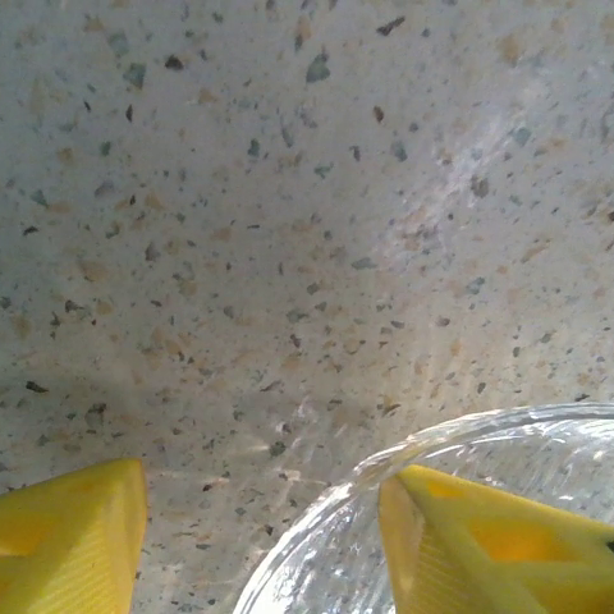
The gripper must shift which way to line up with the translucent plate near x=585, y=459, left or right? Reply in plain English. Pretty sure it's right.
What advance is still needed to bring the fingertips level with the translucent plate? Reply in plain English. Roughly 2.1 centimetres.
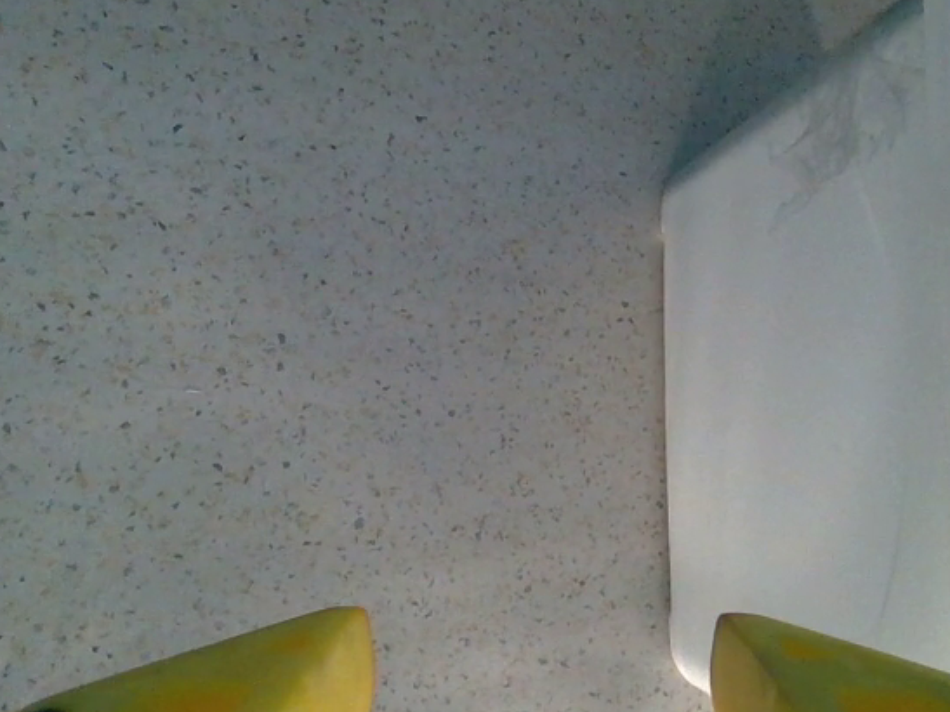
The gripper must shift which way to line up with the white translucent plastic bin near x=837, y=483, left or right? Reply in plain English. Pretty sure it's right.
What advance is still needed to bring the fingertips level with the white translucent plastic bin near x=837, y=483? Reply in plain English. Roughly 13.5 centimetres.
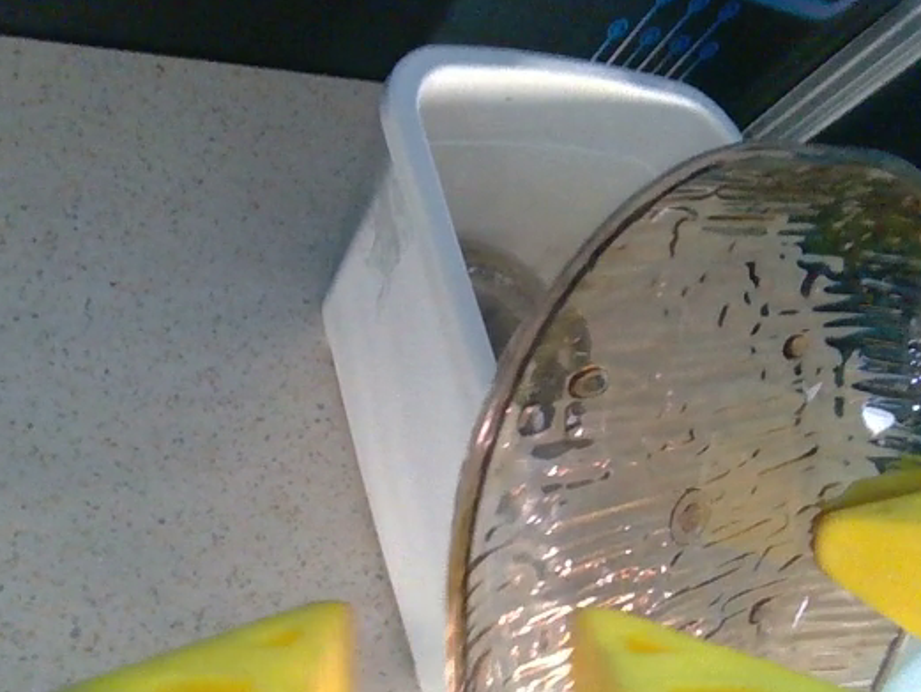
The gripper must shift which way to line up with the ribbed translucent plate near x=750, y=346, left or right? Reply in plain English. Pretty sure it's right.
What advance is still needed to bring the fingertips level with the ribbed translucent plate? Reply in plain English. Roughly 8.1 centimetres.
